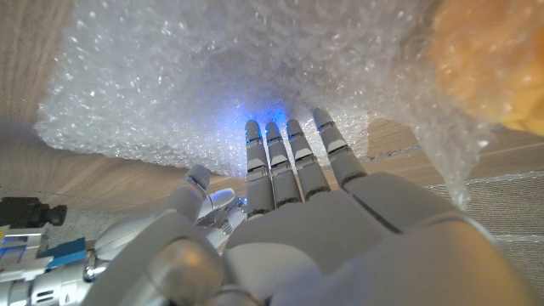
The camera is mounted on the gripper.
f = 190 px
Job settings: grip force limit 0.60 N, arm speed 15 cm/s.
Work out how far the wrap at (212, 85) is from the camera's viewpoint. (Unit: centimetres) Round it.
14
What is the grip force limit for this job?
0.60 N
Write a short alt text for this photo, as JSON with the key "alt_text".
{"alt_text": "A grey robot hand reaches toward clear bubbly plastic wrap, with a blue glow near its fingertips."}
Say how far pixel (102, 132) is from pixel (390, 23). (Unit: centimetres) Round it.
24
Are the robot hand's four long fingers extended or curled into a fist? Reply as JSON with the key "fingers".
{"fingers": "extended"}
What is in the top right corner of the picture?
It is something orange with a bumpy, shiny surface.
